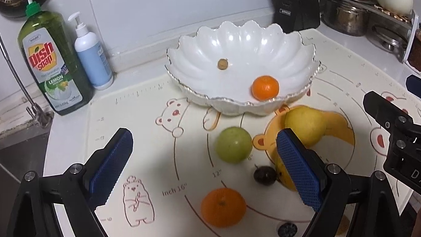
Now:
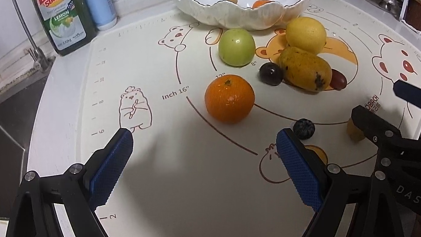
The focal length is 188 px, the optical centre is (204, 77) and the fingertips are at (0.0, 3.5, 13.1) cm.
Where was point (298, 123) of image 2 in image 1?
[282, 227]
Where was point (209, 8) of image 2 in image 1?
[206, 100]
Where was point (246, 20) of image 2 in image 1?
[245, 110]
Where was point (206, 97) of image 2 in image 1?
[202, 208]
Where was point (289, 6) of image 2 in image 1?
[290, 93]
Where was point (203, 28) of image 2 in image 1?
[201, 104]
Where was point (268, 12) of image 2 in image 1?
[268, 106]
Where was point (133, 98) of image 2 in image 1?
[135, 190]
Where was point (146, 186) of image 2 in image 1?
out of view
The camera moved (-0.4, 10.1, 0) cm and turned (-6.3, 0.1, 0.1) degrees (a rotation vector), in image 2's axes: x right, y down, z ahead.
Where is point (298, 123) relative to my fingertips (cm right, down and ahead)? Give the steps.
Match in image 1: (282, 227)
Lens distortion: too large to triangulate
Depth ≈ 15.6 cm
Right of the camera ≈ 8.7 cm
Down from the camera ≈ 4.2 cm
Offset = (right, down, depth) - fingertips = (8.7, 4.2, 15.6) - (0.0, 3.5, 13.1) = (8.7, 0.7, 2.5) cm
Between the fingers? no
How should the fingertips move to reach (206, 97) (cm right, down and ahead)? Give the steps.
Match in image 1: (202, 208)
Lens distortion: too large to triangulate
Depth ≈ 17.5 cm
Right of the camera = (x - centre x) · depth / focal length = (206 - 204) · 17.5 / 188 = 0.2 cm
Down from the camera = (y - centre y) · depth / focal length = (97 - 77) · 17.5 / 188 = 1.9 cm
Offset = (right, down, depth) - fingertips = (0.2, 1.9, 17.5) - (0.0, 3.5, 13.1) = (0.2, -1.6, 4.4) cm
Between the fingers? no
